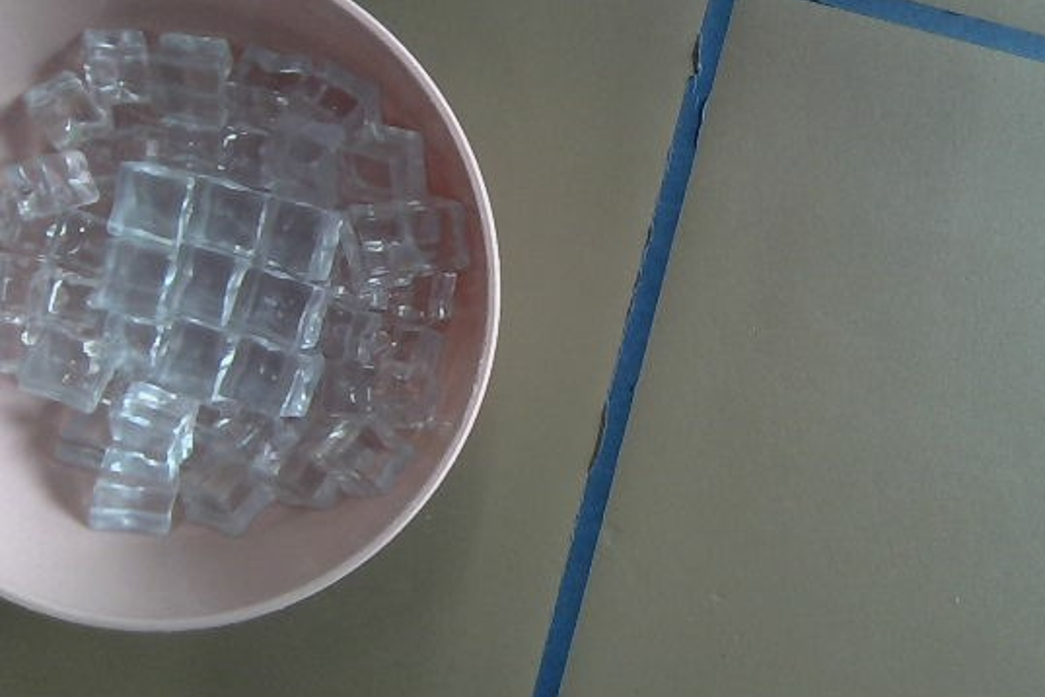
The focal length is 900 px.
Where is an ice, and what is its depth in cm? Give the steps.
Location: (63, 108)
Edge pixels: (42, 83), (85, 136)
Size in pixels = √((85 - 42)² + (136 - 83)²) = 68 px
Real size ≈ 2.1 cm
Distance = focal length × real size / size in pixels = 900 × 2.1 / 68 = 27.8 cm
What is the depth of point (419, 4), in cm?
35.0
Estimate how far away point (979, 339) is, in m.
0.358
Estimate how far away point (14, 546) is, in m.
0.275
